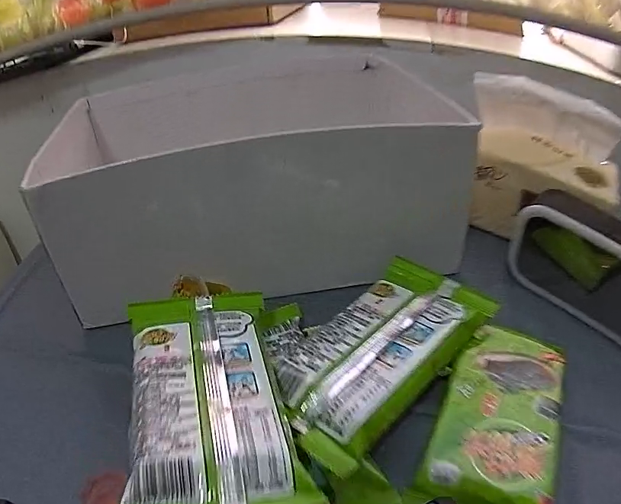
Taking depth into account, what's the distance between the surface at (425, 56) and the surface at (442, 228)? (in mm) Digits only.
277
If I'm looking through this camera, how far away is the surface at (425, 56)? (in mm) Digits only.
498
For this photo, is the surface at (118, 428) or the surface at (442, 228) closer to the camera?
surface at (118, 428)
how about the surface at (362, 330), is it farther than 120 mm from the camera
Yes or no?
yes
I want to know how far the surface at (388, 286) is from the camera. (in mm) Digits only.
288
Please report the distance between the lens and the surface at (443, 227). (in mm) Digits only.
322
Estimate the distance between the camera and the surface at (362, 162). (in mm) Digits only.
283
